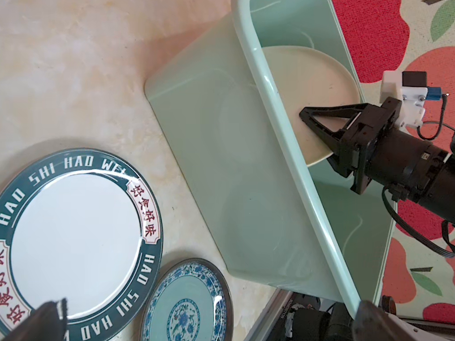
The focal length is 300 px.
Prompt: how far forward along the tool axis is the cream plate @ <310, 85> relative to the finger tips
[centimetres]
Response: 30.9 centimeters

Prompt: Determine the left-right offset of the cream plate @ <310, 85> from the fingertips. [centimetres]
Response: right: 12.9 centimeters

